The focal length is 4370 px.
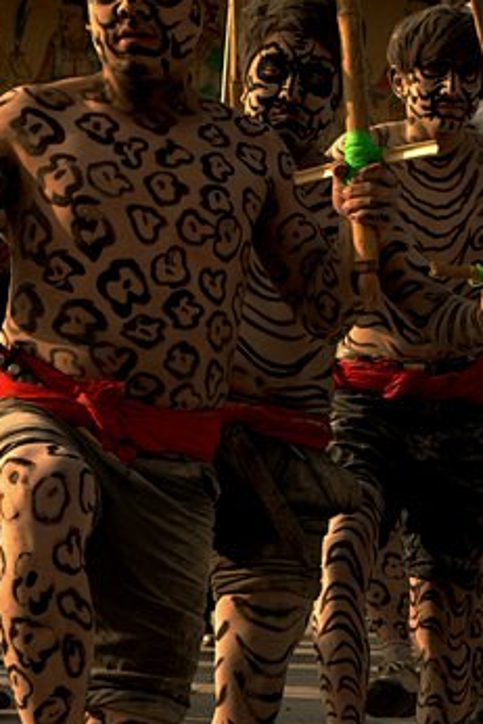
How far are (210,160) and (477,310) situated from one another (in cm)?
97

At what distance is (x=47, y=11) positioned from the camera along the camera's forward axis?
102 feet

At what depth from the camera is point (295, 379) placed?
8148mm

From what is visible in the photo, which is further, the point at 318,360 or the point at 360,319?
the point at 360,319

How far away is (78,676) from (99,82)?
44.0 inches

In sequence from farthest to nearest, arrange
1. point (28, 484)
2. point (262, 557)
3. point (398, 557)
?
1. point (398, 557)
2. point (262, 557)
3. point (28, 484)

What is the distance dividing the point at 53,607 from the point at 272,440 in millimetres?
1906

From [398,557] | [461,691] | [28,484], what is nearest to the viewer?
[28,484]

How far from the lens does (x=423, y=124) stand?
955cm

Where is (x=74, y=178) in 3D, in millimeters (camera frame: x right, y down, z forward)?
(-249, -273, 6508)

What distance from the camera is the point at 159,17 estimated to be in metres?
6.70

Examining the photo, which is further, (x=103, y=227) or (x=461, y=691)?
(x=461, y=691)

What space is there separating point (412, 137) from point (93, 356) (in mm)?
3161

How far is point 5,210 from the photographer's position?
661cm

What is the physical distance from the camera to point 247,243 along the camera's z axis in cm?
684

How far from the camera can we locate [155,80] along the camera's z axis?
264 inches

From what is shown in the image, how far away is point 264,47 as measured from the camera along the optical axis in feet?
27.7

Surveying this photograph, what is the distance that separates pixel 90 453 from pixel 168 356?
25cm

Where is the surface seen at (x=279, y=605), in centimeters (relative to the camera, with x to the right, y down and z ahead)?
(7, 42, 758)

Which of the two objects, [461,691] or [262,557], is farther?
[461,691]

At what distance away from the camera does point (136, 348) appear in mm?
6523

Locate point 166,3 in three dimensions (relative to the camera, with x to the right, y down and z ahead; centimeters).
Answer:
(-12, -55, 671)

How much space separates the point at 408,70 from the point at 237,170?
276 centimetres
